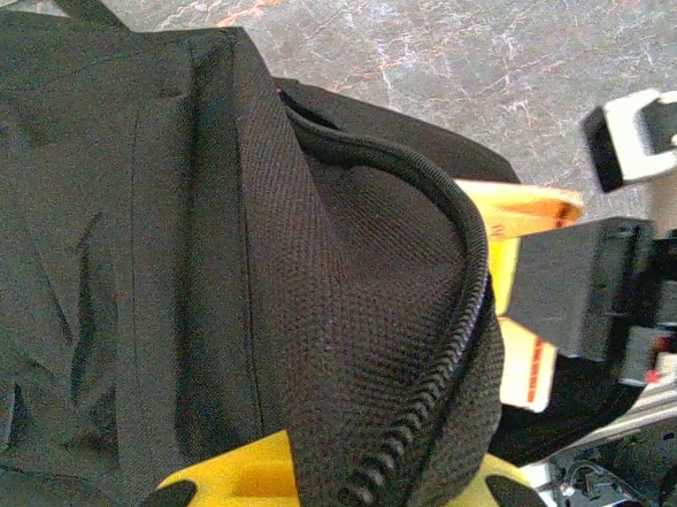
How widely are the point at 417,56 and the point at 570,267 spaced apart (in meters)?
0.330

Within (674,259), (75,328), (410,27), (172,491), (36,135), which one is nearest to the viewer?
(172,491)

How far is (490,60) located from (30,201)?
1.433 ft

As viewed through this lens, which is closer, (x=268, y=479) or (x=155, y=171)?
(x=268, y=479)

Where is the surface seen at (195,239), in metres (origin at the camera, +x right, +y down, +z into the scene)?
(-0.086, -0.008, 0.273)

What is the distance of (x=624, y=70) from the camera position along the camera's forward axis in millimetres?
517

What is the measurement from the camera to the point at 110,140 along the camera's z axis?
28.4cm

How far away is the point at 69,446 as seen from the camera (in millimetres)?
289

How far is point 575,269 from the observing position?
194mm

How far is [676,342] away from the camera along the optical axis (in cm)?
17.3

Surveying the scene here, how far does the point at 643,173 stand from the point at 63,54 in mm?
371

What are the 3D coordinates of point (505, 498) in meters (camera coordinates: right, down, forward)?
(0.021, 0.032, 0.058)

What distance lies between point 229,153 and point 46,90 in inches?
5.81

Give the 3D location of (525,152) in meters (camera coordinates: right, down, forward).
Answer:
(0.200, -0.108, 0.484)

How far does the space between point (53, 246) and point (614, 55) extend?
58.8cm

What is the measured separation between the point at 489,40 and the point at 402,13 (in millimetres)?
98

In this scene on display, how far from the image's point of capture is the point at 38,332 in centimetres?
27.9

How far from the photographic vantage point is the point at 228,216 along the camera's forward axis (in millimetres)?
274

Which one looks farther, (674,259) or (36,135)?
(36,135)

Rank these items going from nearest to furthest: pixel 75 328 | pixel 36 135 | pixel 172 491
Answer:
1. pixel 172 491
2. pixel 75 328
3. pixel 36 135

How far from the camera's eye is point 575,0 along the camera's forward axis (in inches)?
19.72

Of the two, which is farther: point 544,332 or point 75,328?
point 75,328

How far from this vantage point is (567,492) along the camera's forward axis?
483 mm
